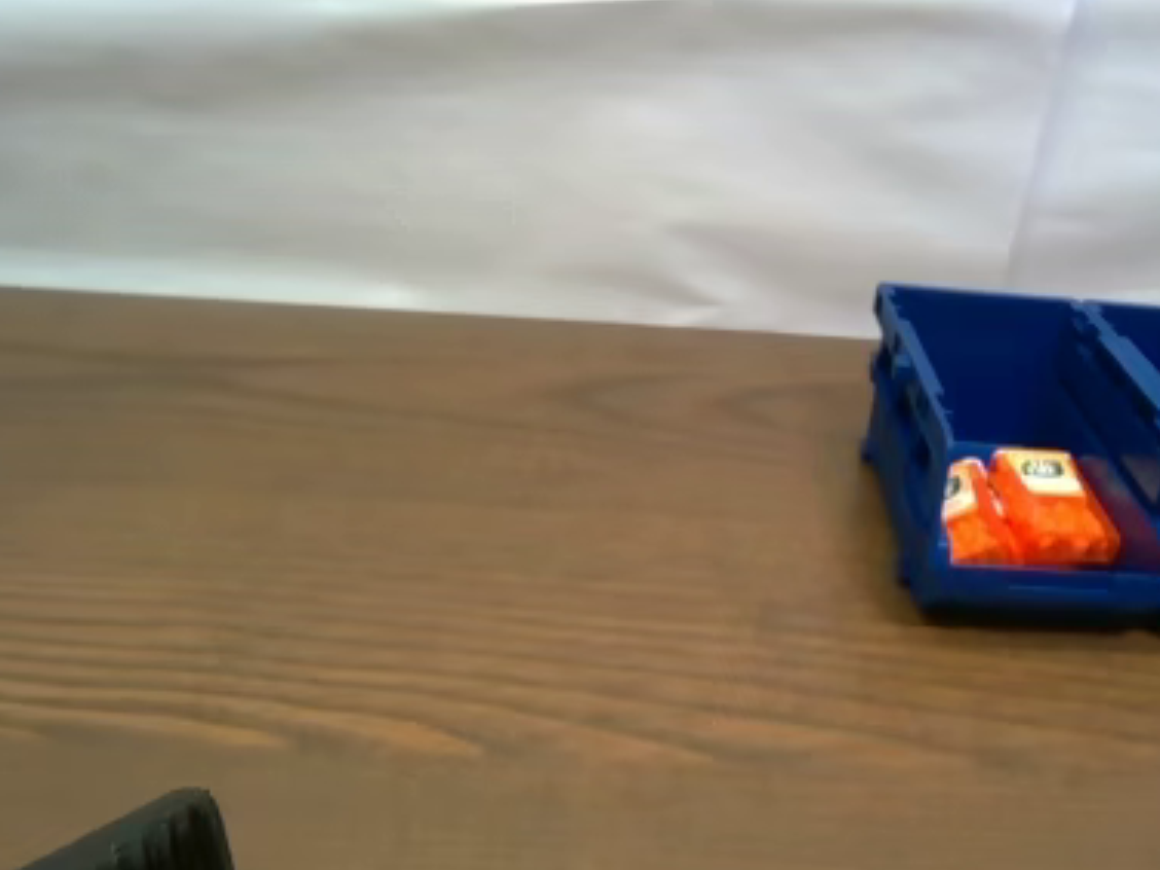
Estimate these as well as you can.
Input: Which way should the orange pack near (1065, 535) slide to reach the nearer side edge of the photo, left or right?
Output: Right.
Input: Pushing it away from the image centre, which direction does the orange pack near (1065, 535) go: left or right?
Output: Right.
